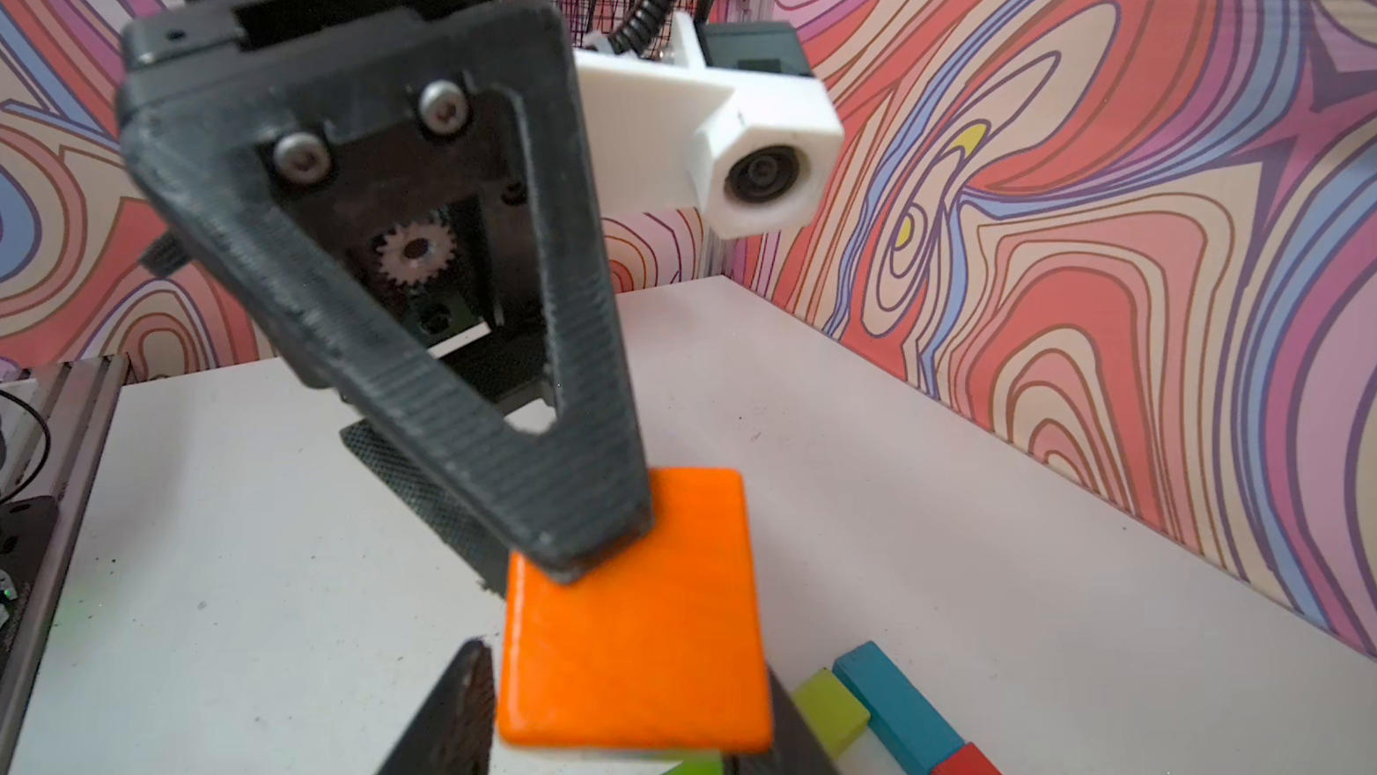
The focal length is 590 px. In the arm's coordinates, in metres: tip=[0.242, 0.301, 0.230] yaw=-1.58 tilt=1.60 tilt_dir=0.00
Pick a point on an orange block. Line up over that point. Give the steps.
Orange block: at (633, 619)
Going straight down, the gripper lands at: (617, 668)
Error right in the picture ≈ 0.000 m
Error up in the picture ≈ -0.011 m, after correcting for the viewing angle (in raw pixels, the point is above the landing spot)
Picture right, in the arm's axes = (cos(yaw), sin(yaw)) = (cos(-1.58), sin(-1.58)) = (-0.009, -1.000)
Picture up, in the arm's axes = (-sin(yaw), cos(yaw)) = (1.000, -0.009)
Move = error right · picture right + error up · picture up = 0.000 · (-0.009, -1.000) + (-0.011) · (1.000, -0.009) = (-0.011, 0.000) m
Goal = tip + move = (0.242, 0.301) + (-0.011, 0.000) = (0.231, 0.301) m
Length of the move = √((-0.011)² + 0.000²) = 0.011 m
Lined up to begin with (within 0.02 m)? 0.011 < 0.02, so yes
